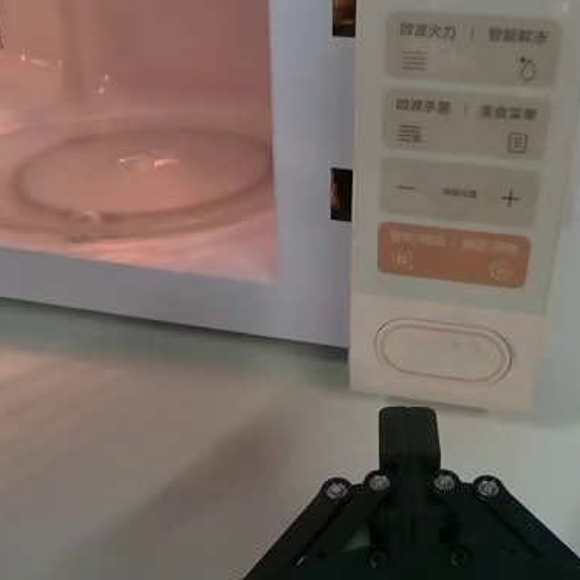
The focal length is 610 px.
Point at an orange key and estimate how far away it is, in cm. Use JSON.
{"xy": [452, 255], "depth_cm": 23.9}
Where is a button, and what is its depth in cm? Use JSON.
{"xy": [446, 351], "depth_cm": 25.8}
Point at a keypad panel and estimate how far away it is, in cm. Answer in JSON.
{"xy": [478, 85], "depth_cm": 21.1}
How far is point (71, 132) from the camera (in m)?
0.48
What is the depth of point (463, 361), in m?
0.26
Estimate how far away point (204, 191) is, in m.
0.38
